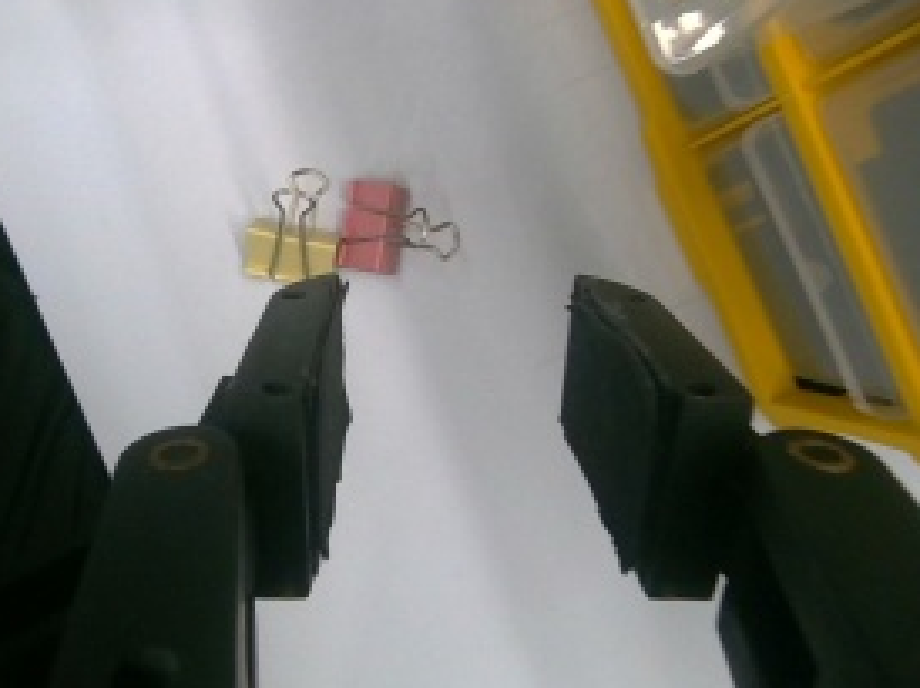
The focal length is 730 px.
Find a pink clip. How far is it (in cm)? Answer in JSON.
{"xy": [371, 236], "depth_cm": 33.7}
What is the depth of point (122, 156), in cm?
35.0
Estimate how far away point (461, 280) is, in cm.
35.6
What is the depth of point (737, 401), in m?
0.075
